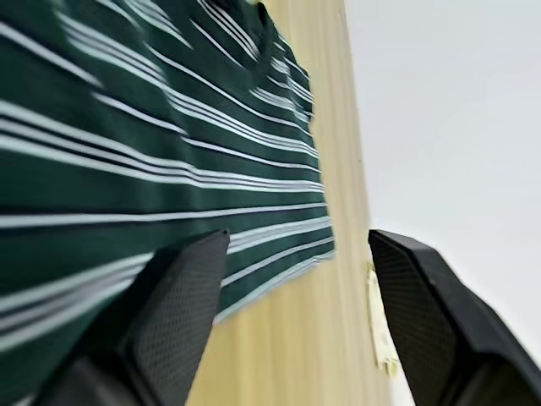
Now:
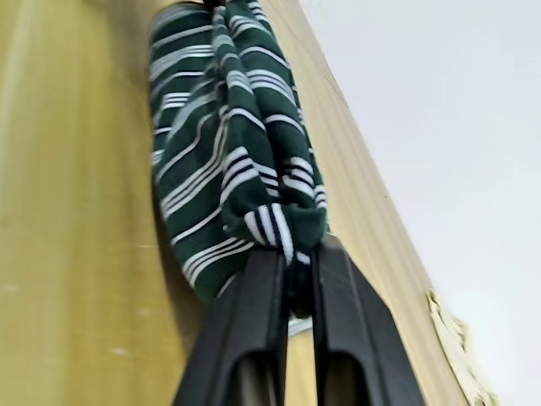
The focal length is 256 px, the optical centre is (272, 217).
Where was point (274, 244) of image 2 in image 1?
moved
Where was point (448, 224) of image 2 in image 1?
[400, 207]
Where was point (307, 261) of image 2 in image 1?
moved
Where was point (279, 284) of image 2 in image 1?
on the gripper
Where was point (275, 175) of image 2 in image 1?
moved
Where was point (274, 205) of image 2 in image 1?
moved
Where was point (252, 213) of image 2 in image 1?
moved
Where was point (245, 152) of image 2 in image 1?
moved
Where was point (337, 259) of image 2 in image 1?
on the gripper
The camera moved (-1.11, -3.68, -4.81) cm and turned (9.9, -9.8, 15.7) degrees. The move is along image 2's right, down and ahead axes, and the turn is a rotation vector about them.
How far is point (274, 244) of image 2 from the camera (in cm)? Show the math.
Same point in image 1: it moved, so can't triangulate
Estimated depth ~ 7.4 cm
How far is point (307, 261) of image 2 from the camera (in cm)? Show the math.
Same point in image 1: it moved, so can't triangulate
Estimated depth ~ 7.5 cm
